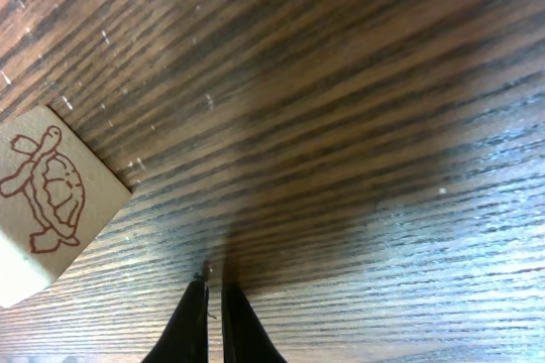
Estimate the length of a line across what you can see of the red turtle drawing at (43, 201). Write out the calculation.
Real span ~ 2.6 cm
Edge pixels: (24, 136), (57, 249)
Apparent span = sqrt((57 - 24)**2 + (249 - 136)**2) = 118 px
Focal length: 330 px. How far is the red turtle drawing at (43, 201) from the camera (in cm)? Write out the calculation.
Depth = focal length * real span / apparent span = 330 * 2.6 / 118 = 7.3 cm
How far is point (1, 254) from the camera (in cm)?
6.5
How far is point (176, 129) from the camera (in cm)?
7.1
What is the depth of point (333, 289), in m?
0.084
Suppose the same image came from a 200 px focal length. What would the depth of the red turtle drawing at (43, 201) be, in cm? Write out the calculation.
Depth = focal length * real span / apparent span = 200 * 2.6 / 118 = 4.4 cm
